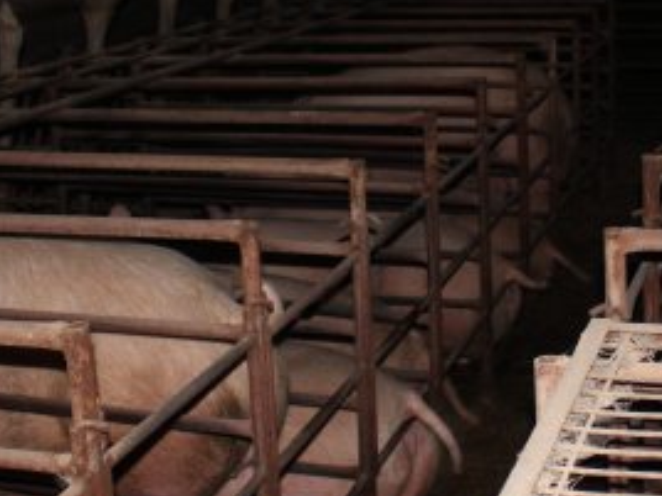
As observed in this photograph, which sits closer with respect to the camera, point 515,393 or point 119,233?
point 119,233

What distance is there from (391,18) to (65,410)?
5873 mm

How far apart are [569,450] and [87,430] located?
1091 millimetres

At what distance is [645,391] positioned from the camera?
190 centimetres

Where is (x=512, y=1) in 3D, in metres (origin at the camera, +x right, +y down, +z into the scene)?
(1.28, -1.75, 9.15)

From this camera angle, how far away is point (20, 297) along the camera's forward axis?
13.5ft

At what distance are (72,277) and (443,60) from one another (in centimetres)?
351

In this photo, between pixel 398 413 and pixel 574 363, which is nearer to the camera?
pixel 574 363

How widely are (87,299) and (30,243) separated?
0.40 meters

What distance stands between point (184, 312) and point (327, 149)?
3831 millimetres

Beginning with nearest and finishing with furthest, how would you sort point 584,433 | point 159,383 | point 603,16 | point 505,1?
point 584,433 → point 159,383 → point 505,1 → point 603,16

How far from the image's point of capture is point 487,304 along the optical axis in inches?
240

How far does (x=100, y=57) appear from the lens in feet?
22.3

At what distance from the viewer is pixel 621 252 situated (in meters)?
2.43

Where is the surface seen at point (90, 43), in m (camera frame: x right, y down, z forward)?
(-1.38, -1.18, 7.62)

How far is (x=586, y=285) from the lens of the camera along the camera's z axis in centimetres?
766

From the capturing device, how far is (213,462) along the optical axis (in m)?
4.13

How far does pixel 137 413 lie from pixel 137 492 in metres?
0.68

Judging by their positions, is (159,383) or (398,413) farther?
(398,413)

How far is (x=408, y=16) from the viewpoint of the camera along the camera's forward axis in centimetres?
898

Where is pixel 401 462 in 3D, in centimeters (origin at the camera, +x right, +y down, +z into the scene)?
(26, 79, 482)

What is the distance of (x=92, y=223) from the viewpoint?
3.41 meters

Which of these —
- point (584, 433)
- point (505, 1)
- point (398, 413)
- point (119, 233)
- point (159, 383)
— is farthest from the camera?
point (505, 1)
